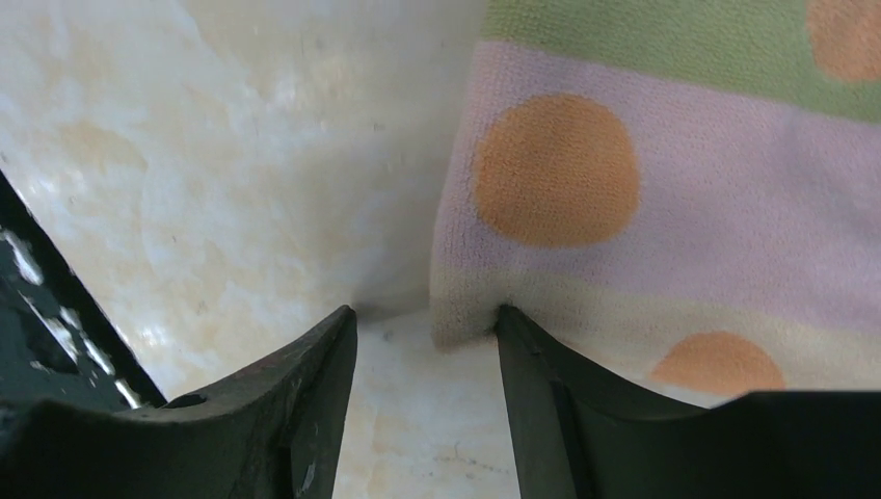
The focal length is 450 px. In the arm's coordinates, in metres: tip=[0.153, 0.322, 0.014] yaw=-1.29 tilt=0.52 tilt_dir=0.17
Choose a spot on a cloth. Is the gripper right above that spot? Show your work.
Cloth: at (659, 213)
Going straight down, the gripper lands at: (429, 314)
Error right in the image ≈ 0.070 m
Error up in the image ≈ 0.036 m
Image right, in the arm's axes = (cos(yaw), sin(yaw)) = (cos(-1.29), sin(-1.29)) = (0.277, -0.961)
Image up, in the arm's axes = (-sin(yaw), cos(yaw)) = (0.961, 0.277)
Move = error right * image right + error up * image up = 0.070 * (0.277, -0.961) + 0.036 * (0.961, 0.277) = (0.054, -0.057) m
Target = tip + move = (0.153, 0.322) + (0.054, -0.057) = (0.207, 0.265) m
Distance to move = sqrt(0.054^2 + (-0.057)^2) = 0.079 m
Lined up (within 0.02 m)? 0.079 >= 0.02, so no
